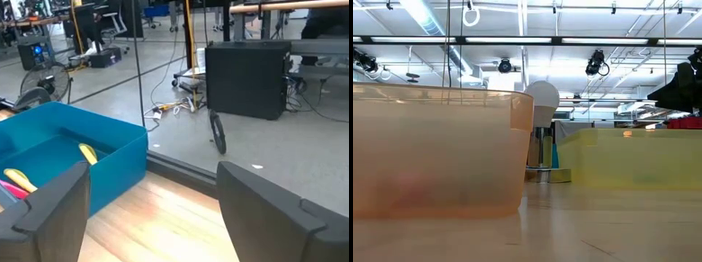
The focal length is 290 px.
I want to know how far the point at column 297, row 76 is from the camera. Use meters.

2.60 metres

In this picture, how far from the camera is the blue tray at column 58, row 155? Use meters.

0.48 metres

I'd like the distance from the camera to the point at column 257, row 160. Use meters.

2.01 metres

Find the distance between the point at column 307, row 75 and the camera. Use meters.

2.62 metres

